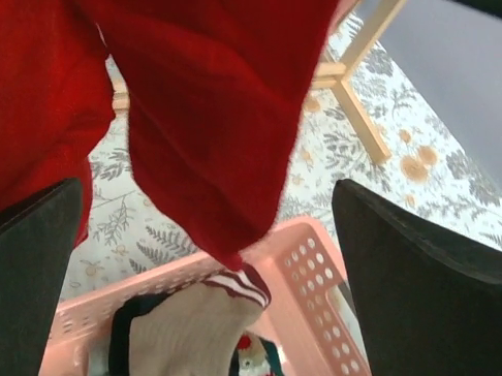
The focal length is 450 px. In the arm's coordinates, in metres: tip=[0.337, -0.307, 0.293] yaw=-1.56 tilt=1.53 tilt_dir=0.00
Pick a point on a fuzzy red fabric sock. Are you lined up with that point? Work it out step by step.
Fuzzy red fabric sock: pixel (211, 137)
Spot straight below the gripper: (208, 188)
Error right in the image ≈ -0.008 m
Error up in the image ≈ -0.003 m
Image right, in the arm's axes = (cos(yaw), sin(yaw)) = (cos(-1.56), sin(-1.56)) = (0.011, -1.000)
Image up, in the arm's axes = (-sin(yaw), cos(yaw)) = (1.000, 0.011)
Move = error right × image right + error up × image up = -0.008 × (0.011, -1.000) + (-0.003) × (1.000, 0.011) = (-0.003, 0.008) m
New position = tip + move = (0.337, -0.307) + (-0.003, 0.008) = (0.334, -0.299) m
Distance to move = √((-0.003)² + 0.008²) = 0.009 m
Lined up (within 0.02 m)? 0.009 < 0.02, so yes
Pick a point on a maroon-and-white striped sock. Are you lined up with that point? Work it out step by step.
Maroon-and-white striped sock: pixel (186, 334)
Spot straight below the gripper: (208, 188)
Error right in the image ≈ 0.037 m, ignoring height (the point only appears left of the landing spot because of the viewpoint)
Error up in the image ≈ -0.001 m
Image right, in the arm's axes = (cos(yaw), sin(yaw)) = (cos(-1.56), sin(-1.56)) = (0.011, -1.000)
Image up, in the arm's axes = (-sin(yaw), cos(yaw)) = (1.000, 0.011)
Move = error right × image right + error up × image up = 0.037 × (0.011, -1.000) + (-0.001) × (1.000, 0.011) = (-0.001, -0.037) m
New position = tip + move = (0.337, -0.307) + (-0.001, -0.037) = (0.336, -0.344) m
Distance to move = √((-0.001)² + (-0.037)²) = 0.037 m
Lined up (within 0.02 m)? 0.037 ≥ 0.02, so no
